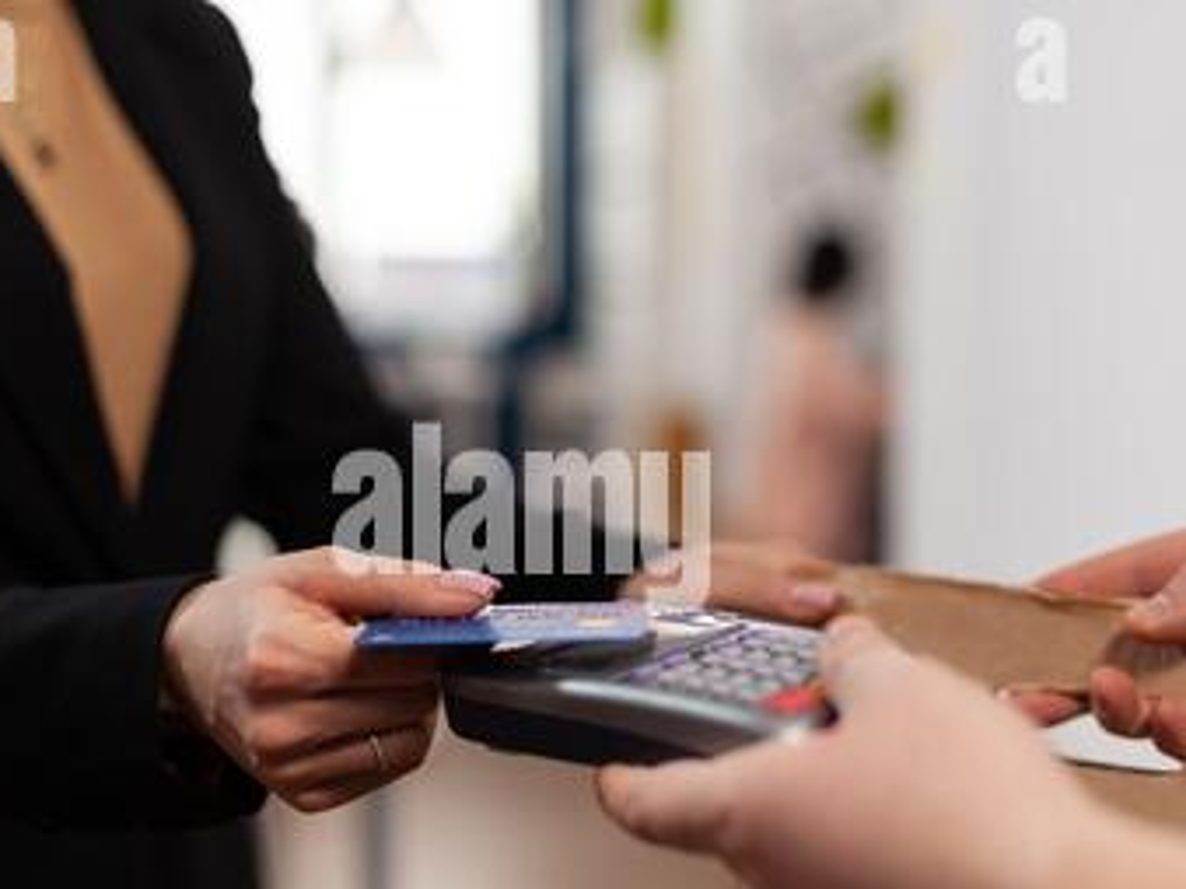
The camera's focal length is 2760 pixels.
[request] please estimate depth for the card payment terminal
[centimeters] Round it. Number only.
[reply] 74
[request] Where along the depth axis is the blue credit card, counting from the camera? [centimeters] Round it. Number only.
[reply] 77
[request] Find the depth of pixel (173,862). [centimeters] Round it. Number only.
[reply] 107
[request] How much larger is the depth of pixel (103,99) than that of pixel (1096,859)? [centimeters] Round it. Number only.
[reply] 36
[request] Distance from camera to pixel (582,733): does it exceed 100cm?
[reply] No
